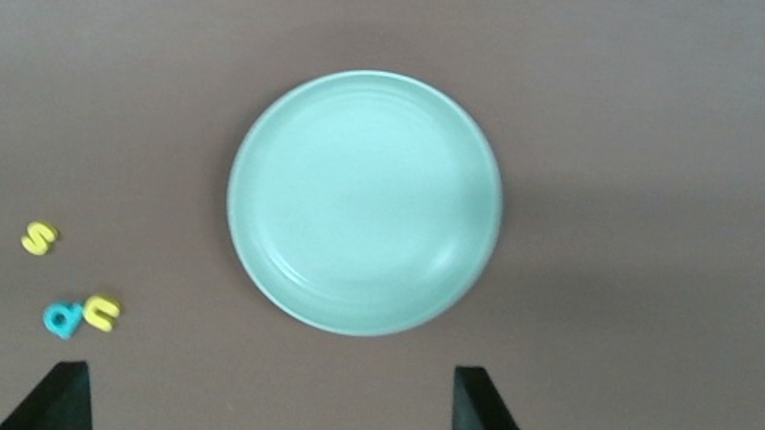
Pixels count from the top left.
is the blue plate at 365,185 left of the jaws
No
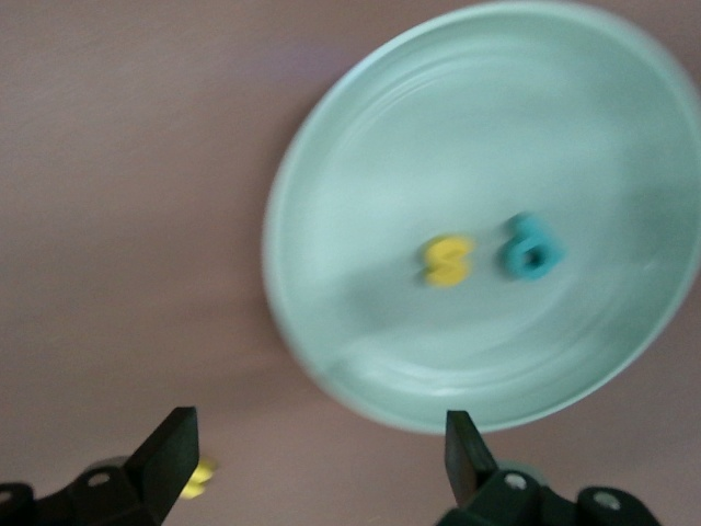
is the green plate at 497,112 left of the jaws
No
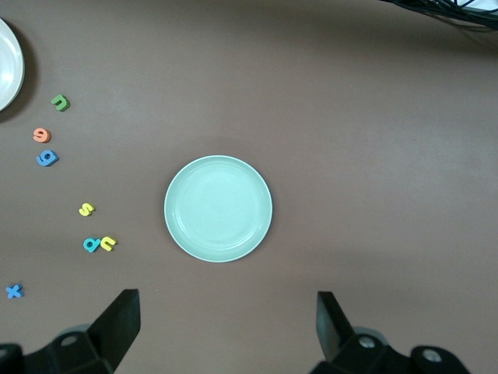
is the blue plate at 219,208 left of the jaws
Yes
